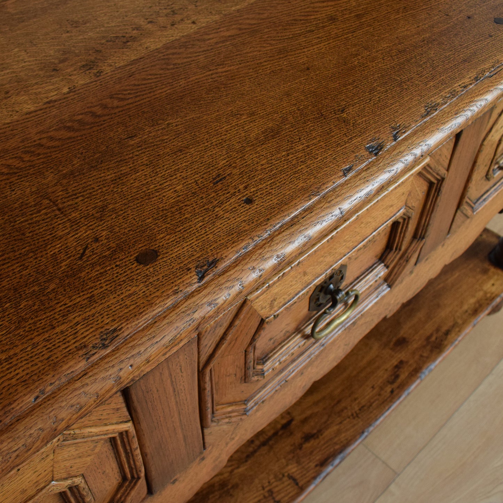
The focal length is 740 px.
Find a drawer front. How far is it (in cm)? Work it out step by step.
Pixel: (285, 299)
Endpoints: (203, 402), (450, 147)
Size in pixels = √((450 - 203)² + (402 - 147)²) = 355 px
Actual size ≈ 33.0 cm
Depth = focal length · actual size / size in pixels = 740 · 33.0 / 355 = 68.8 cm
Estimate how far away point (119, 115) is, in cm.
64.4
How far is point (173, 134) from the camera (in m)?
0.625
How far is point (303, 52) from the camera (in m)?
0.706
